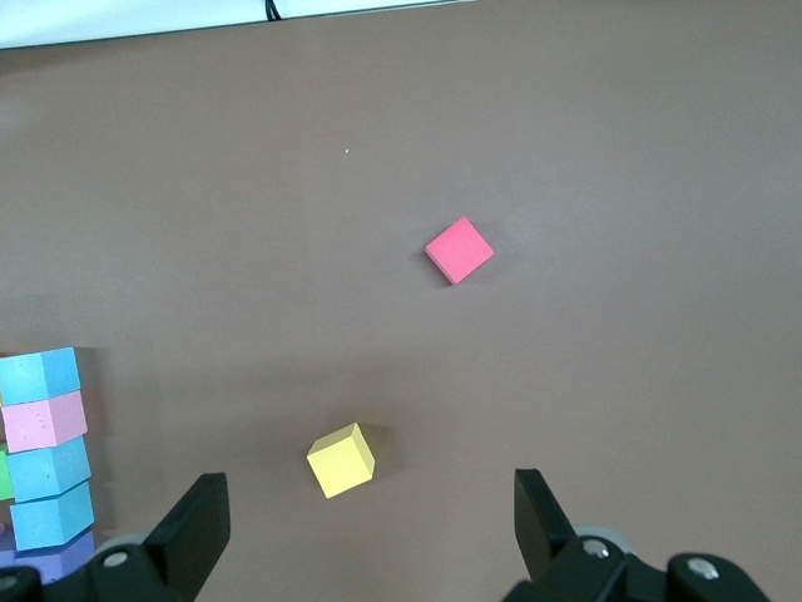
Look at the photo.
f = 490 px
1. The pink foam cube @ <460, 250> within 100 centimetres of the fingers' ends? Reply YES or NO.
YES
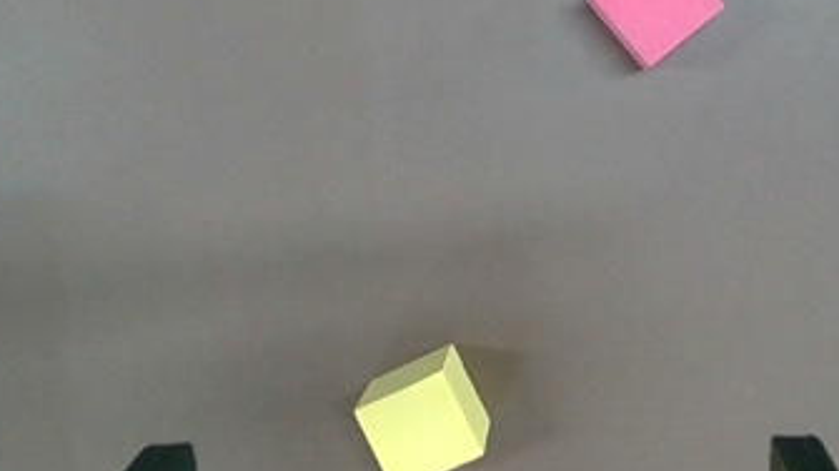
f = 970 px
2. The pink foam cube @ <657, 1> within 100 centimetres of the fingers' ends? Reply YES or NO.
YES
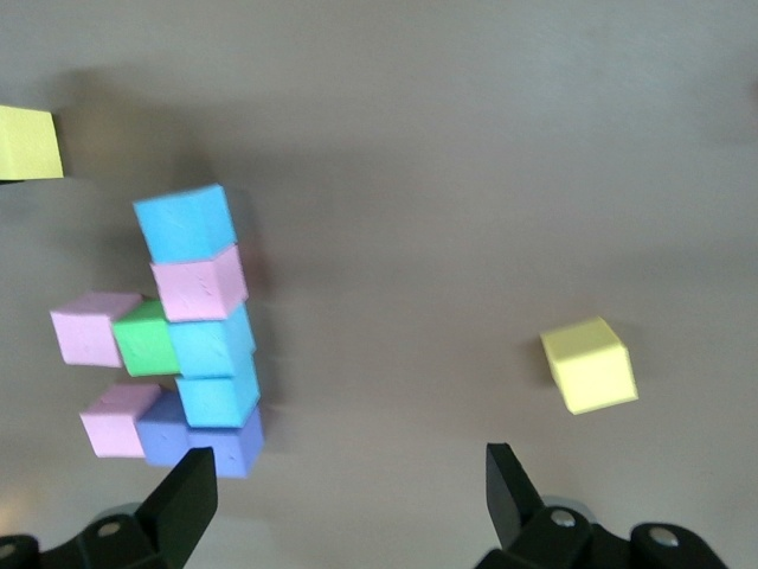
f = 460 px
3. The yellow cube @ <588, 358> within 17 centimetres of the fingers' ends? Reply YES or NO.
NO
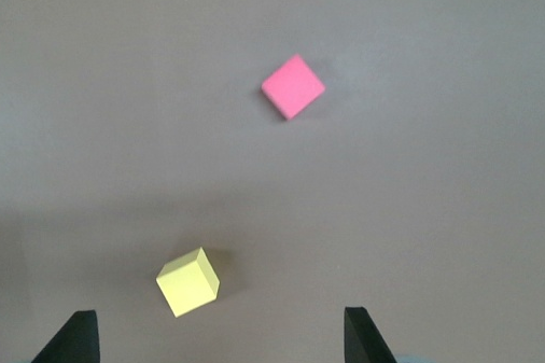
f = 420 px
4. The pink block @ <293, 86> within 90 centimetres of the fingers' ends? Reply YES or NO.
YES
